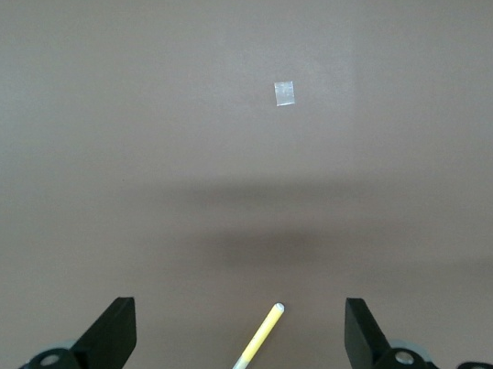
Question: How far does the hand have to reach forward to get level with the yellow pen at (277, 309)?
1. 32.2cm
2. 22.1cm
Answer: 1

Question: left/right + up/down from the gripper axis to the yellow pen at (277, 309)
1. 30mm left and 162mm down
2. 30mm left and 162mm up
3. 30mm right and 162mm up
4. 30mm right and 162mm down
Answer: 4

